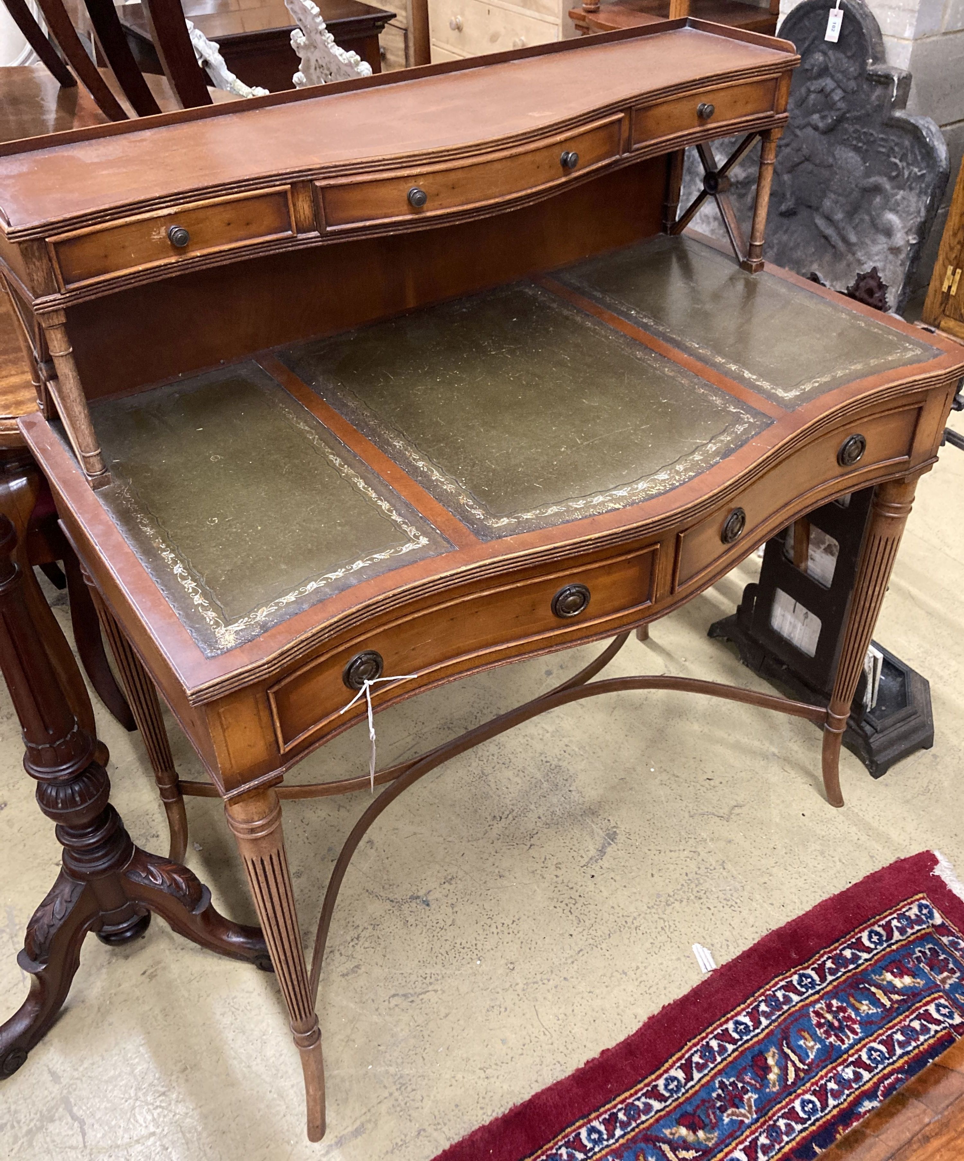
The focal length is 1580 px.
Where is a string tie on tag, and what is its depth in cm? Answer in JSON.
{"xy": [372, 717], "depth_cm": 197.0}
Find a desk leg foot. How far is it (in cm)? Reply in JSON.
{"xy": [280, 933], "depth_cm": 206.2}
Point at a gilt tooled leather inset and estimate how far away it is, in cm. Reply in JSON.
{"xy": [525, 407], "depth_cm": 208.4}
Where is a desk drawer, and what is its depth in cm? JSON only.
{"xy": [467, 635], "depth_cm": 192.8}
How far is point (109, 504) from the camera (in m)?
1.921
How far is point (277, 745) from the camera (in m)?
1.821
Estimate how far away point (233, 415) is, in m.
2.081
